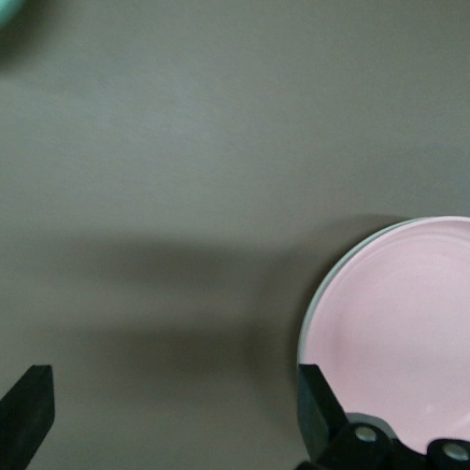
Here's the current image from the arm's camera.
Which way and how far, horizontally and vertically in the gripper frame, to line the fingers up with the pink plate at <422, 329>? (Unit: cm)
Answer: Go 17.7 cm right and 3.7 cm down.
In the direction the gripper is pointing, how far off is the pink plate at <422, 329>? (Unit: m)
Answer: Roughly 0.148 m.
